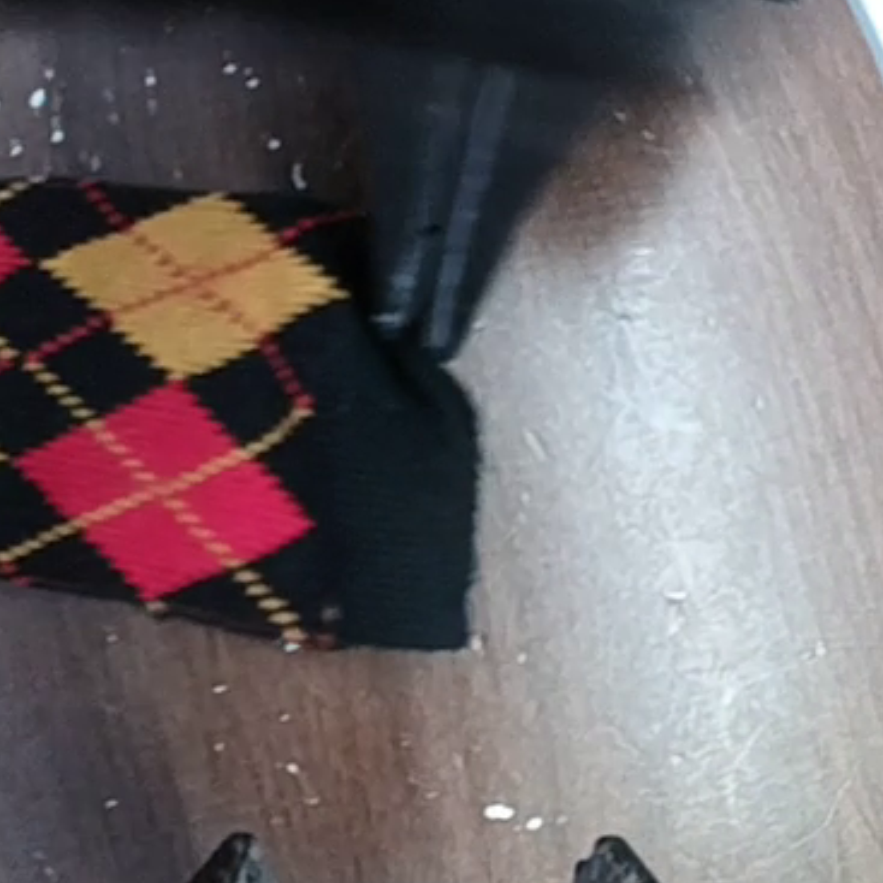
How far does the argyle sock at pixel [114, 390] sit from the gripper fingertips?
96 millimeters
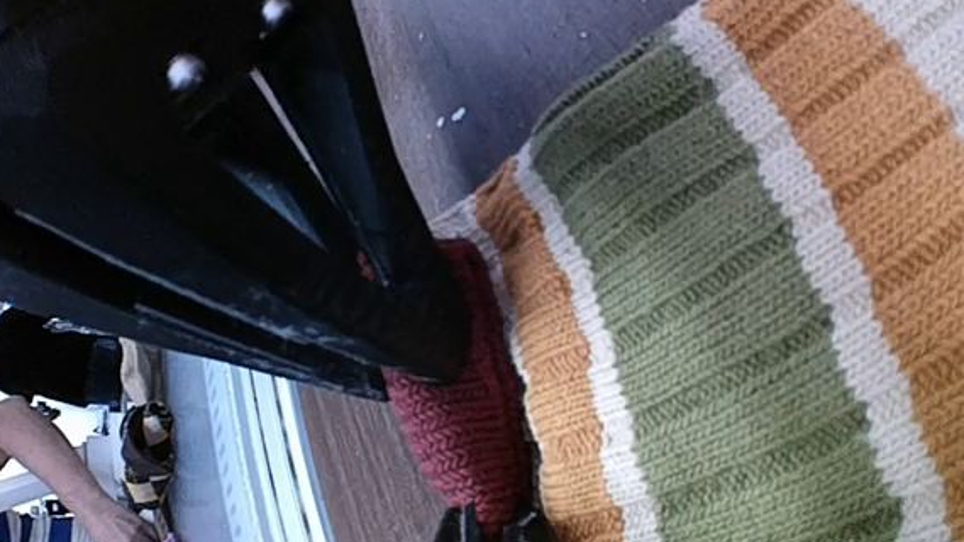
How far does the striped cream-orange-green fabric sock at pixel [749, 243] sit from the gripper fingertips?
66 millimeters
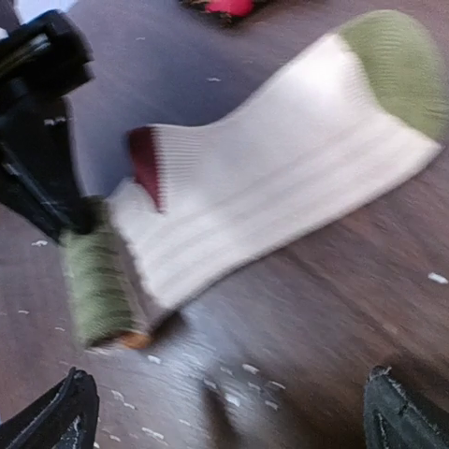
How far does the sock at pixel [352, 119] sit from the gripper fingertips?
122 millimeters
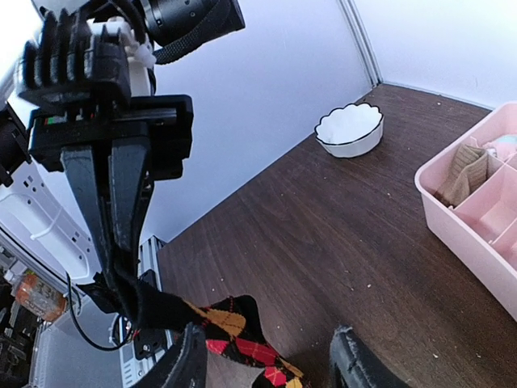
How far does the pink compartment tray at pixel [487, 225] sit from the gripper fingertips?
331 millimeters
